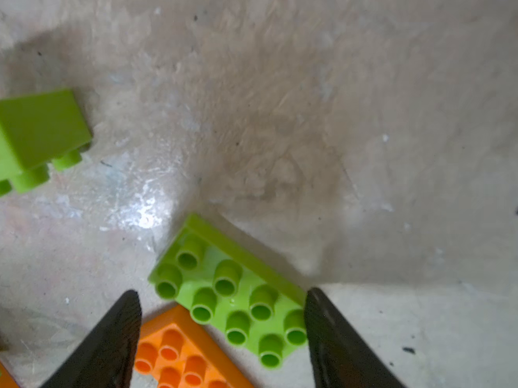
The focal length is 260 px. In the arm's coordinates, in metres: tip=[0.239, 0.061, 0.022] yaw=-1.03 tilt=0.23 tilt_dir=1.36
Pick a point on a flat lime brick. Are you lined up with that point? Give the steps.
Flat lime brick: at (228, 294)
Where the gripper would land: (222, 300)
Error right in the image ~ 0.002 m
Error up in the image ~ 0.003 m
Image right, in the arm's axes = (cos(yaw), sin(yaw)) = (cos(-1.03), sin(-1.03)) = (0.515, -0.857)
Image up, in the arm's axes = (-sin(yaw), cos(yaw)) = (0.857, 0.515)
Move = error right * image right + error up * image up = 0.002 * (0.515, -0.857) + 0.003 * (0.857, 0.515) = (0.004, 0.000) m
Goal = tip + move = (0.239, 0.061) + (0.004, 0.000) = (0.243, 0.061) m
Length of the move = sqrt(0.004**2 + 0.000**2) = 0.004 m
Lined up (within 0.02 m)? 0.004 < 0.02, so yes
